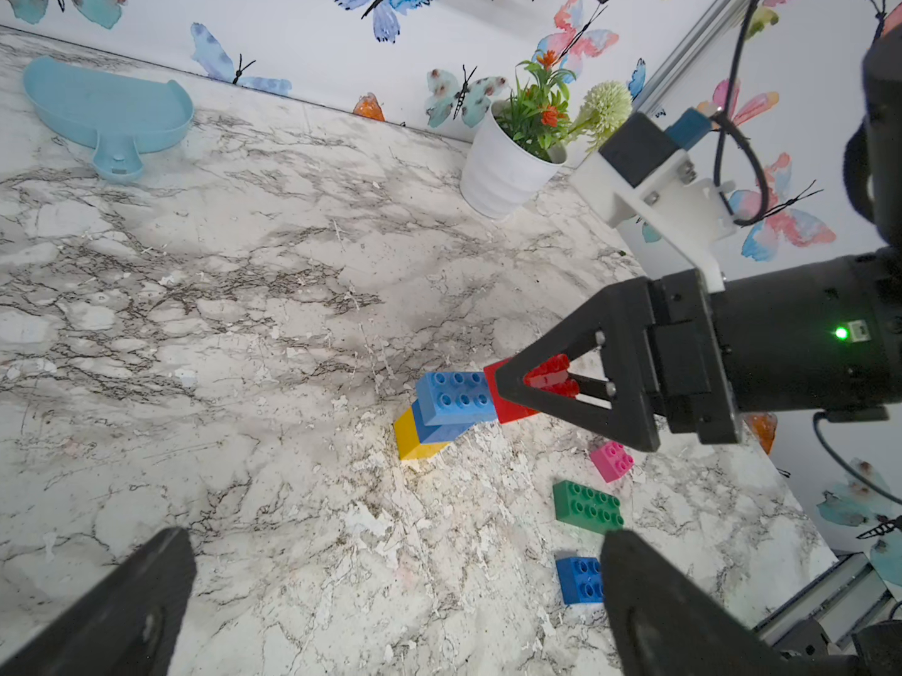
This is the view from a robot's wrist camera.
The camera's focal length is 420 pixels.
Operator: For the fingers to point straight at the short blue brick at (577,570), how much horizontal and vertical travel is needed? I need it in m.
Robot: right 0.156 meters, down 0.256 meters
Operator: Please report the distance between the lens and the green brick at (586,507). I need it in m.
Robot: 0.393 meters
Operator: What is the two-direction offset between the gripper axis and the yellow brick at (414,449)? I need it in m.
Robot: right 0.019 meters, down 0.168 meters
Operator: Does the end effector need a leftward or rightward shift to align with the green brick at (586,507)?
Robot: right
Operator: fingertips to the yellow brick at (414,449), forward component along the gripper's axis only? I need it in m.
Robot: 0.199 meters
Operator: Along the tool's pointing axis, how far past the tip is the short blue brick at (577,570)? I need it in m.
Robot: 0.160 meters
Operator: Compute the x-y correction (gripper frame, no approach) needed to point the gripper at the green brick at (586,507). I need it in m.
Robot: right 0.180 meters, down 0.245 meters
